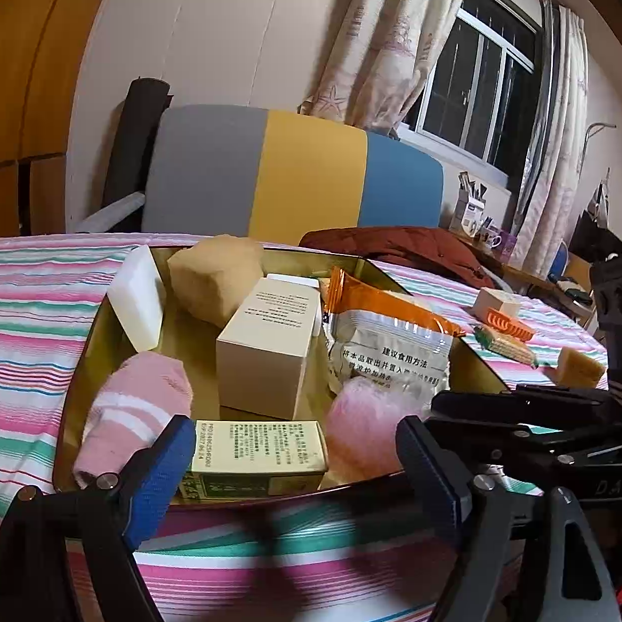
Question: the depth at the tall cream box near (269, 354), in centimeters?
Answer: 16.4 centimeters.

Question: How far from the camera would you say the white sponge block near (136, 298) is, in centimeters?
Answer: 20.2 centimeters.

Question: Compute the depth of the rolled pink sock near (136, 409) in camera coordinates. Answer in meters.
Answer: 0.122 meters.

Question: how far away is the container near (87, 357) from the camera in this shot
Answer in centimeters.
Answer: 14.3 centimeters.

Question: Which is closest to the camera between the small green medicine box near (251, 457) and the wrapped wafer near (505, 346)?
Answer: The small green medicine box.

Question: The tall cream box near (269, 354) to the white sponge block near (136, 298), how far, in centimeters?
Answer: 11.4 centimeters.

